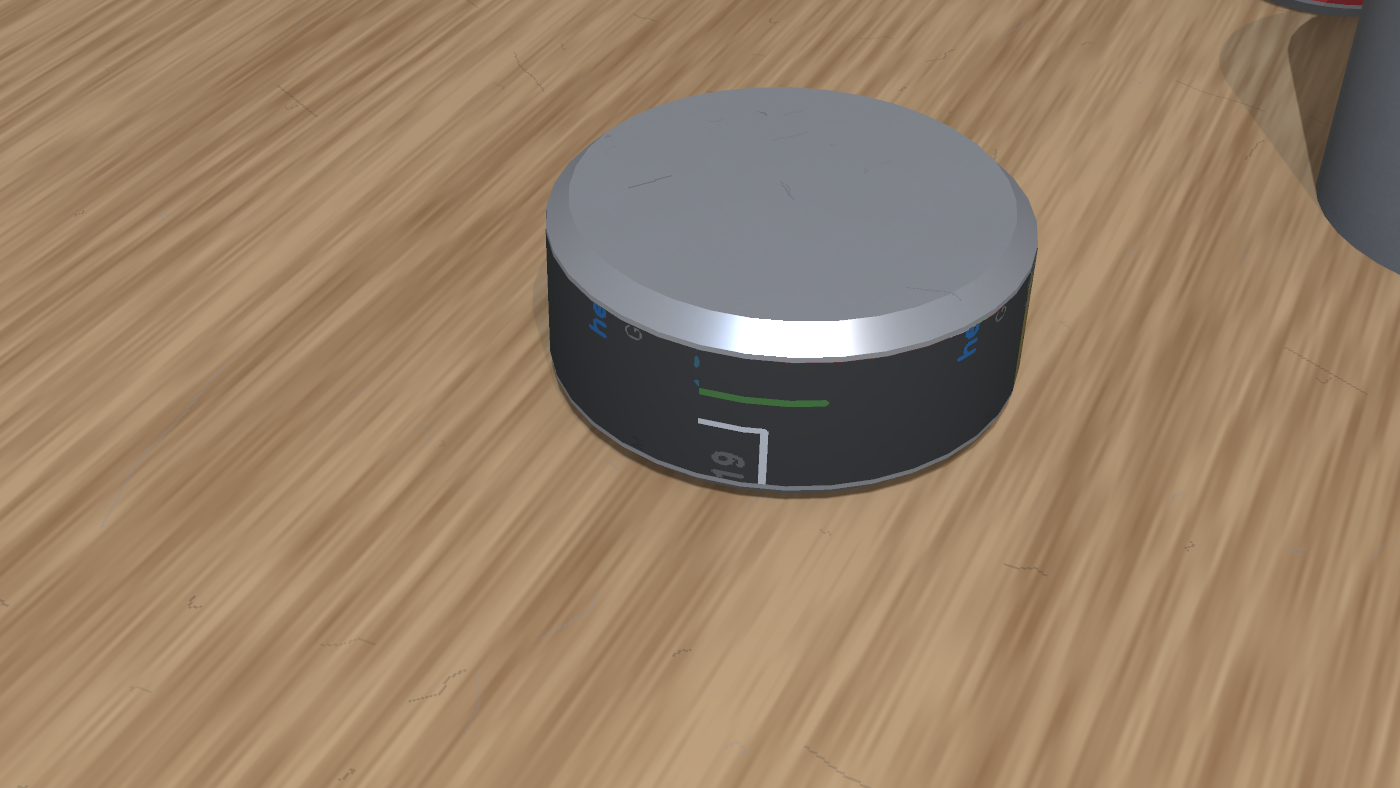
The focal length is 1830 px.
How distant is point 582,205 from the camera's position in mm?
310

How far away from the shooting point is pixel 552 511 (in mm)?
300

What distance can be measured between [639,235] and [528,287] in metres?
0.055

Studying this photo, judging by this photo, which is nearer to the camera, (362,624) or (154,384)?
(362,624)

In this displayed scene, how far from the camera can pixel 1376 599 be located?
287 millimetres

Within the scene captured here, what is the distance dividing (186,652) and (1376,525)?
0.191 m

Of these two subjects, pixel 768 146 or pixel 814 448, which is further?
pixel 768 146

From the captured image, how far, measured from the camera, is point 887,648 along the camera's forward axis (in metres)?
0.277

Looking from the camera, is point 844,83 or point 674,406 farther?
point 844,83

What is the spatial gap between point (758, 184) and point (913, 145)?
0.104 ft

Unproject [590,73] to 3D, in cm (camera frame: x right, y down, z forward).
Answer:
(-2.5, -7.4, 42.2)

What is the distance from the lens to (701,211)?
30.9cm

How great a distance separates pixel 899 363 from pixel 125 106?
0.678 feet

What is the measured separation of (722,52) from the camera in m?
0.432

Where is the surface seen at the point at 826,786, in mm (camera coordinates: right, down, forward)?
(18, 55, 255)

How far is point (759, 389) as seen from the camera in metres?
0.287

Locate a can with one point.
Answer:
(788,287)

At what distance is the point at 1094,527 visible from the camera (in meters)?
0.300
